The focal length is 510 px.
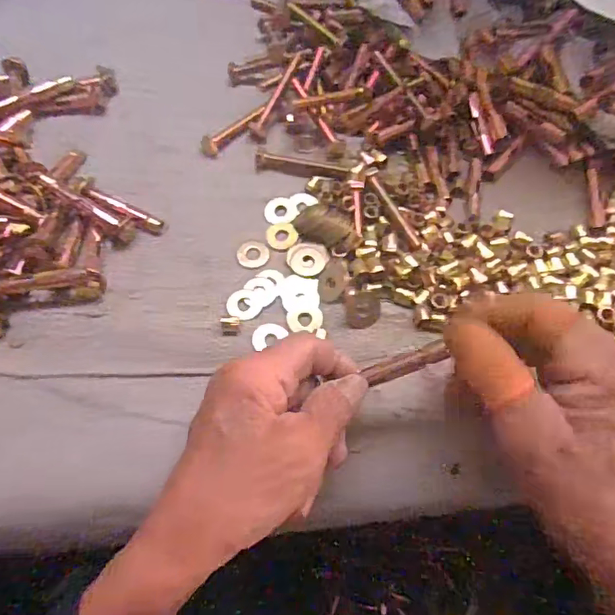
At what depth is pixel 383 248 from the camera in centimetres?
31.1

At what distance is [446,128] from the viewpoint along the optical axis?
14.02 inches

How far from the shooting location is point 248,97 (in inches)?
15.55

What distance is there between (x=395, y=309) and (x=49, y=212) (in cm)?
22.2

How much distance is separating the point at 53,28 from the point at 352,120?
0.258 metres

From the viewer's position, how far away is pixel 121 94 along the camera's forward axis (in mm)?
383

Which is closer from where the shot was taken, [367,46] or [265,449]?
[265,449]

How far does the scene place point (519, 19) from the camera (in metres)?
0.392

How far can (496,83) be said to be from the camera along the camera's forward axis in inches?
14.31

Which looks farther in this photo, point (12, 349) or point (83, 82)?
point (83, 82)

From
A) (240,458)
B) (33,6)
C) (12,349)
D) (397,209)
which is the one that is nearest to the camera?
(240,458)

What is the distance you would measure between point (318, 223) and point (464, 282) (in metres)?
0.096

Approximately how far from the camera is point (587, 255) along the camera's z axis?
1.035 ft

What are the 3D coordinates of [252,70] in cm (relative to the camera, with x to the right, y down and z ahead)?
(-4.3, -17.9, 39.5)

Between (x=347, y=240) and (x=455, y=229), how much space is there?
69 mm

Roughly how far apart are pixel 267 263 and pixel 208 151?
3.95 inches

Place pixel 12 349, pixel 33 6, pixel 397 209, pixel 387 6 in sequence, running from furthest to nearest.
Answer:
pixel 33 6 > pixel 387 6 > pixel 397 209 > pixel 12 349

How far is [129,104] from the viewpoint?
15.03 inches

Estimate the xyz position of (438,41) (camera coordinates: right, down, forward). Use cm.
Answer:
(9.4, -19.2, 38.5)

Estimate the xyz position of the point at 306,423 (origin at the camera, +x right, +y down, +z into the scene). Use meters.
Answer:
(-0.001, 0.050, 0.213)

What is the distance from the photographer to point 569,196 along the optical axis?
34.0 centimetres

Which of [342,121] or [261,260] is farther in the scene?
[342,121]

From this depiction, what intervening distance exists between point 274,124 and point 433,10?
148 mm
